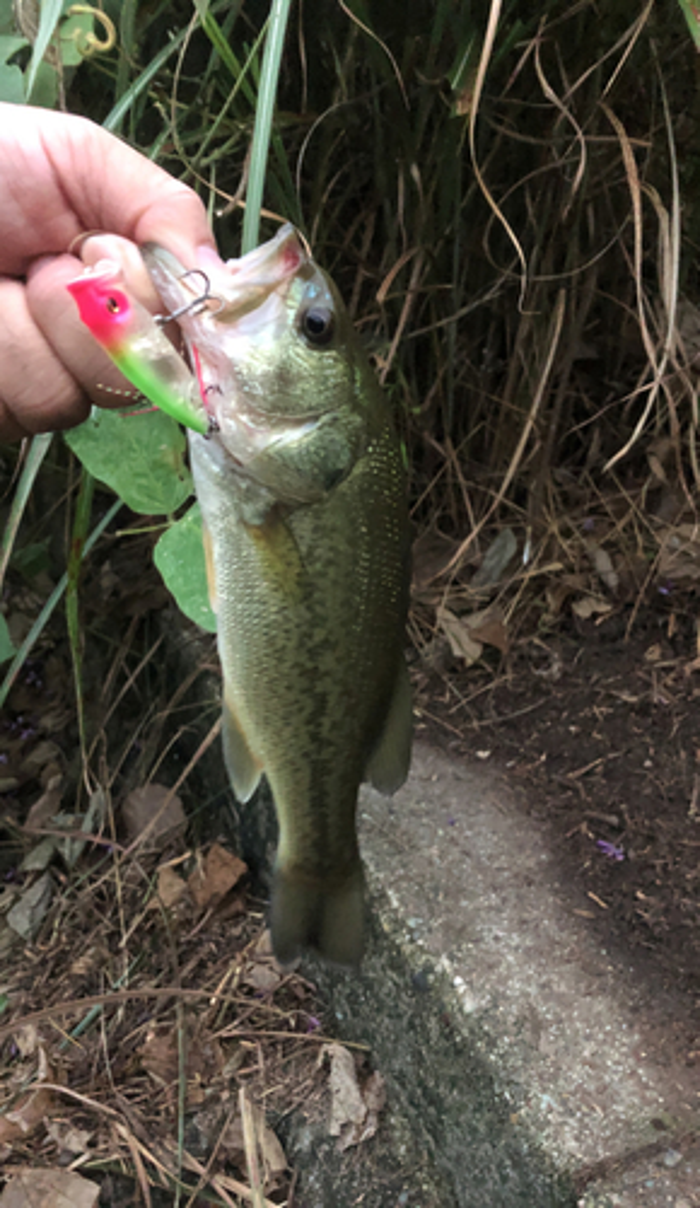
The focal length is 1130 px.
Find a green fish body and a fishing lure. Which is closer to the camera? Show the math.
Green fish body: at (300, 576), depth: about 38.3 cm
Fishing lure: at (143, 344), depth: about 31.5 cm
Compare the depths: 31.5 < 38.3
Answer: fishing lure
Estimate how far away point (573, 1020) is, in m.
0.467
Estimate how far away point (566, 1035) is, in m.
0.462
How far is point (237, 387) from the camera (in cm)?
36.8
